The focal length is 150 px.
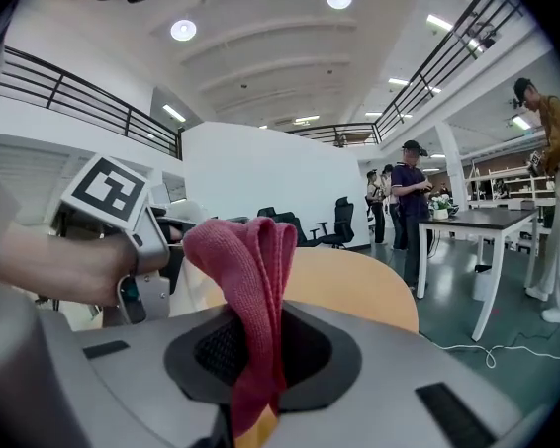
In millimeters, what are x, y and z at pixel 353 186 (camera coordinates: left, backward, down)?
(-1594, -3060, -805)

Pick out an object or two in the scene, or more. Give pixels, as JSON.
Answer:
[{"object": "railing", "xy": [62, 90]}]

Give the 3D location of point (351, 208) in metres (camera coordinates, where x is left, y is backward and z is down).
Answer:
(-1.292, -2.593, -0.284)

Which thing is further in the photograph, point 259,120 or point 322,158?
point 259,120

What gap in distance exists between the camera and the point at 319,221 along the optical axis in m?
3.064

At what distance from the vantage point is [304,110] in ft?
21.331

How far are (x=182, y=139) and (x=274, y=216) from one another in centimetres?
319.5

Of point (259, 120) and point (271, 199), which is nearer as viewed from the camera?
point (271, 199)

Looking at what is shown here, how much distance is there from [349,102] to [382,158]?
3.445 metres

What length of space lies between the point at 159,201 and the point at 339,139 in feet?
18.019

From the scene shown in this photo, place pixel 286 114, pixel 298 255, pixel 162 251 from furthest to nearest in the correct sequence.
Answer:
pixel 286 114, pixel 298 255, pixel 162 251

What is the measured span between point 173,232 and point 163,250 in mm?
46

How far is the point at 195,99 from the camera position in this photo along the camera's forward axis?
3.819 metres

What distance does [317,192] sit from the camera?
306.3 cm

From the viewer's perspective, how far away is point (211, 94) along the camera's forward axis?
4512mm

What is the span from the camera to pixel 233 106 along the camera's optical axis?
5488mm

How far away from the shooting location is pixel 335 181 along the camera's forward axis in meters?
3.060

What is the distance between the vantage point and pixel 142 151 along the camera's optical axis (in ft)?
6.574
